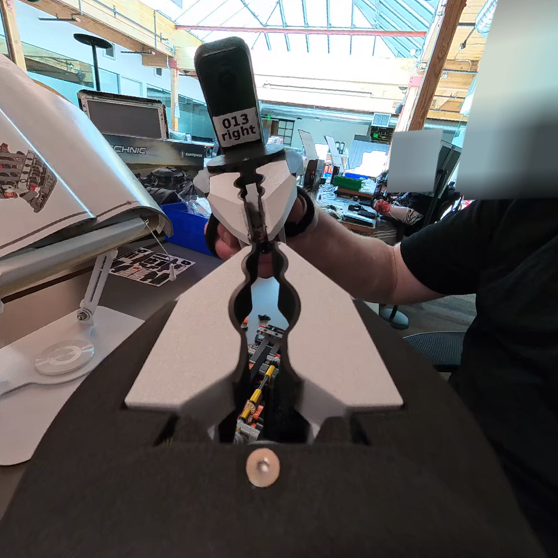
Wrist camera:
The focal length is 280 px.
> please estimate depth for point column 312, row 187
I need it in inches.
79.9 inches
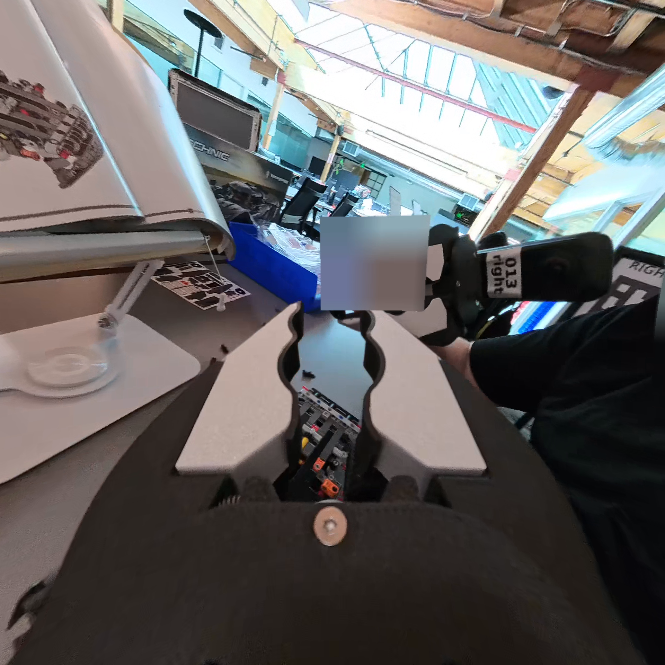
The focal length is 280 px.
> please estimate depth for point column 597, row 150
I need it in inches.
133.4 inches
